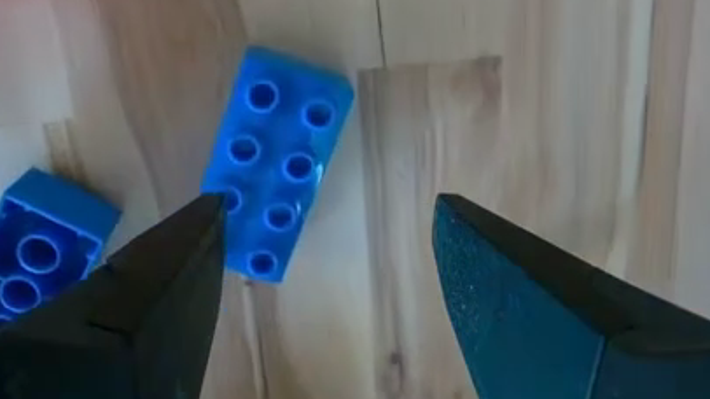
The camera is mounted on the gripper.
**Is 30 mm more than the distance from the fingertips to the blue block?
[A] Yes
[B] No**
B

